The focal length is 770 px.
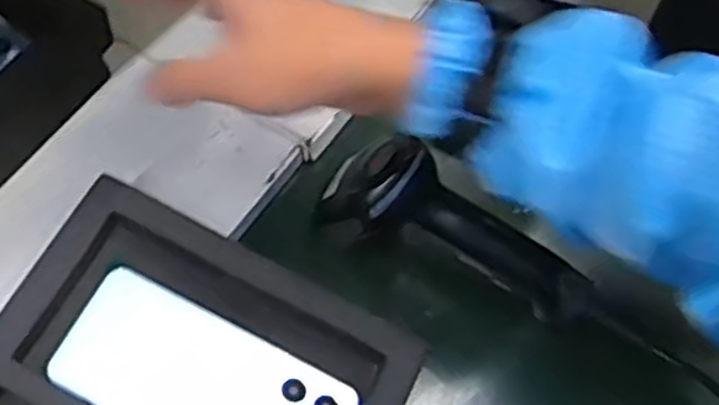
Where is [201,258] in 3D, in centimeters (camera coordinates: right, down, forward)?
(-9.1, 3.2, 43.8)

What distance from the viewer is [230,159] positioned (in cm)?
51.7

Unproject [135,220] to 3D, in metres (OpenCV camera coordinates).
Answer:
(-0.131, 0.010, 0.443)

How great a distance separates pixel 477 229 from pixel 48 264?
248 mm

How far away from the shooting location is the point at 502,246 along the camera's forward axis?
46.2 centimetres

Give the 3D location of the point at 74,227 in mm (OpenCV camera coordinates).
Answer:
(-163, 14, 431)

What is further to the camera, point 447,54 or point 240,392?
point 240,392

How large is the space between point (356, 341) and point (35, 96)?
0.263 meters

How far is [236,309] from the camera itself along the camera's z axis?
1.440 ft

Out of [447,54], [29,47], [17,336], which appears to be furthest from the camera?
[29,47]

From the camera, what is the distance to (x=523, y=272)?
46.4 cm

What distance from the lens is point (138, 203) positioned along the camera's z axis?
449mm

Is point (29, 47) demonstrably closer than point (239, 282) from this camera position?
No

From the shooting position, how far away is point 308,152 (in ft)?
1.736

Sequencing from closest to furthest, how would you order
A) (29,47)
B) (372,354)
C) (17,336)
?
1. (17,336)
2. (372,354)
3. (29,47)

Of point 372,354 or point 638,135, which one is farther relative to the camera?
point 372,354

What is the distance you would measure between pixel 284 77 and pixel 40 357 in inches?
7.83

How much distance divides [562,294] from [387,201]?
117mm

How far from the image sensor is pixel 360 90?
36.6 cm

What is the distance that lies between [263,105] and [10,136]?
20.9cm

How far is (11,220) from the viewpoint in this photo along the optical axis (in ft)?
1.565

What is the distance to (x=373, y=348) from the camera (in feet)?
1.437

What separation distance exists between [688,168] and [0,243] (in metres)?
0.392
